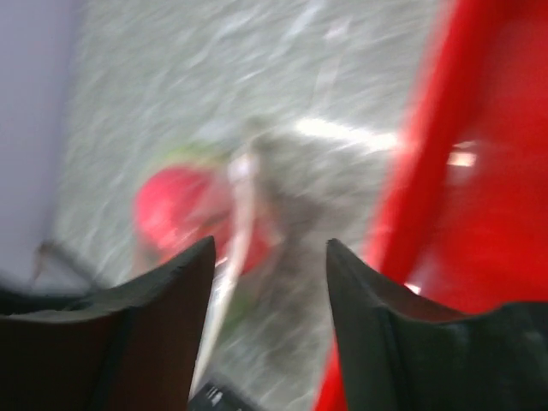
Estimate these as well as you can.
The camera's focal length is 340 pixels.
the spot at x=471, y=26 depth value (mm): 203
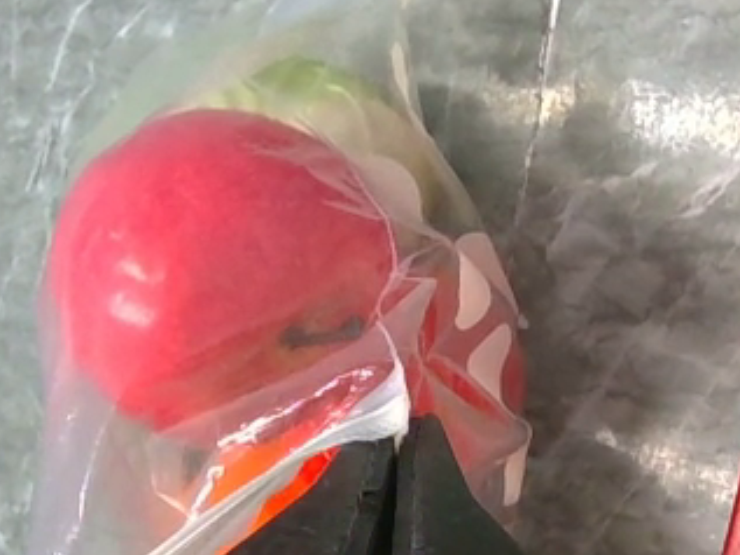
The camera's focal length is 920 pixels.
the spot at x=75, y=294 depth value (mm): 202
